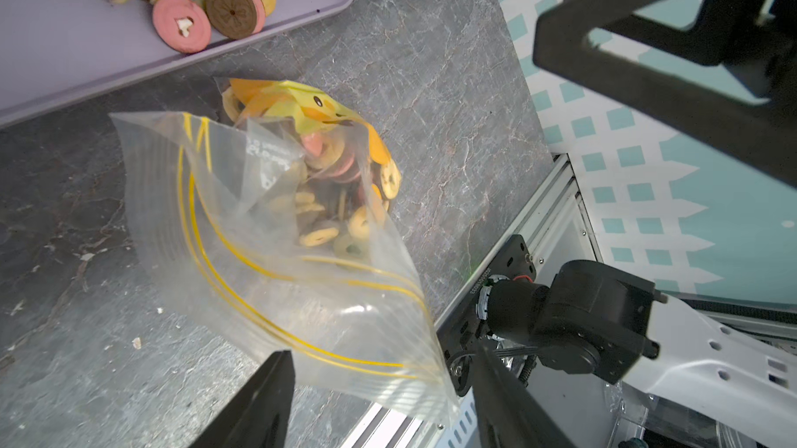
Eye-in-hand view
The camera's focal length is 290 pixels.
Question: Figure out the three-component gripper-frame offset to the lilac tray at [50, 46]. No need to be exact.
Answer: left by 0.18 meters, then up by 0.09 meters, then forward by 0.12 meters

